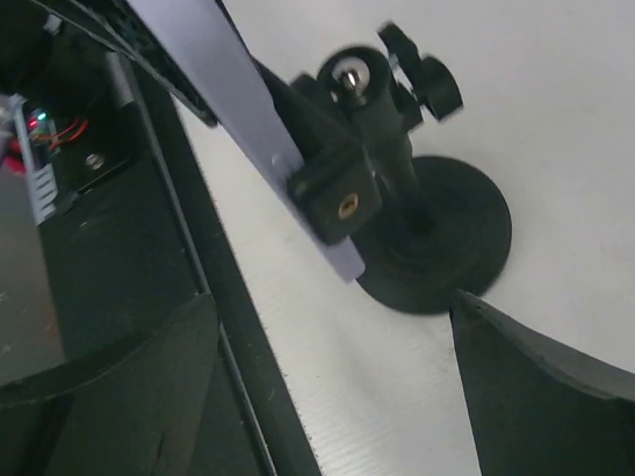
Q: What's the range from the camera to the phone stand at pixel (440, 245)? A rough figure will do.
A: 12 inches
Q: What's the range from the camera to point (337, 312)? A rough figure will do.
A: 12 inches
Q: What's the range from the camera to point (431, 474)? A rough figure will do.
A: 11 inches
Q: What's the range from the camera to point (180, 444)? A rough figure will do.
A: 5 inches
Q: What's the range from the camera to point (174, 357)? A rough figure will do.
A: 4 inches
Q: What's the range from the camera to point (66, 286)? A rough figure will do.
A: 15 inches
